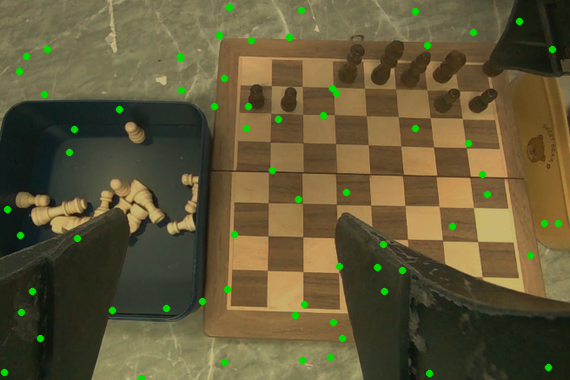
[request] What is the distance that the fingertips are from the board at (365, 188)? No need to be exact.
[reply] roughly 22 cm
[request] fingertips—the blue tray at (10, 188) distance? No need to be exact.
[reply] I'd put it at 29 cm.
